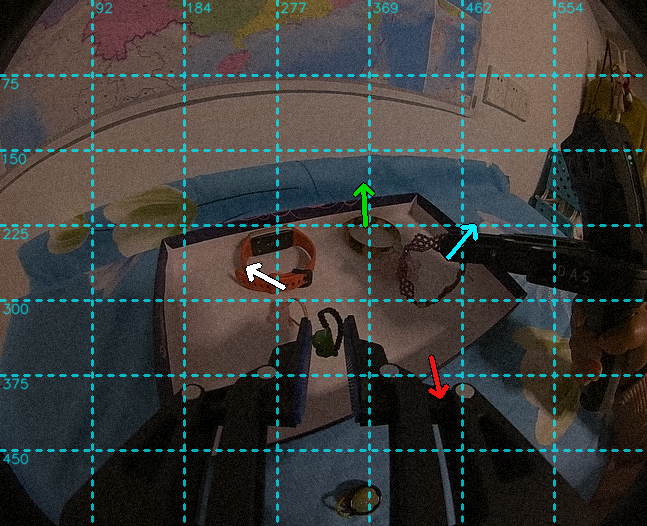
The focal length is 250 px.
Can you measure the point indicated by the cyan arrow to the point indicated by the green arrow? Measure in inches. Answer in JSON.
{"value_in": 6.8}
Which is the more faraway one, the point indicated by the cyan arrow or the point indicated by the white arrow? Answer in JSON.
{"value": "point indicated by the cyan arrow"}
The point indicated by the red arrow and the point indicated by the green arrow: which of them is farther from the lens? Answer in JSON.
{"value": "point indicated by the green arrow"}
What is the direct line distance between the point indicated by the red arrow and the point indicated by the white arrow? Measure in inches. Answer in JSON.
{"value_in": 6.5}
